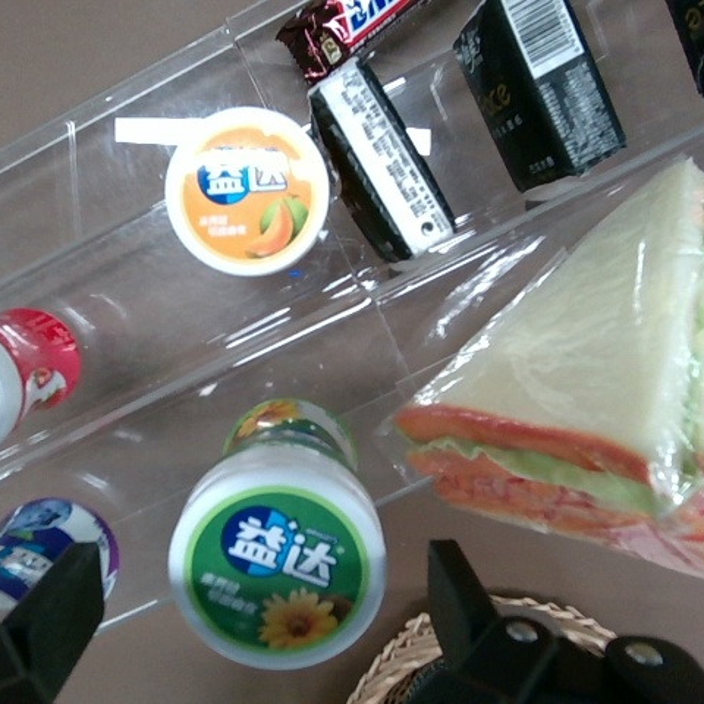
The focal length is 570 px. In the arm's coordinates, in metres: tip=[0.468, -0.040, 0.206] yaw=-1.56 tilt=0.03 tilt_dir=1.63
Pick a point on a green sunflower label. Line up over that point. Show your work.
Green sunflower label: pixel (279, 552)
Going straight down, the gripper lands at: (270, 546)
Error right in the picture ≈ 0.004 m
Error up in the picture ≈ 0.006 m
Picture right, in the arm's axes = (cos(yaw), sin(yaw)) = (cos(-1.56), sin(-1.56)) = (0.011, -1.000)
Picture up, in the arm's axes = (-sin(yaw), cos(yaw)) = (1.000, 0.011)
Move = error right · picture right + error up · picture up = 0.004 · (0.011, -1.000) + 0.006 · (1.000, 0.011) = (0.006, -0.004) m
New position = tip + move = (0.468, -0.040) + (0.006, -0.004) = (0.474, -0.044) m
Length of the move = √(0.006² + (-0.004)²) = 0.007 m
Lined up to begin with (within 0.02 m)? 0.007 < 0.02, so yes
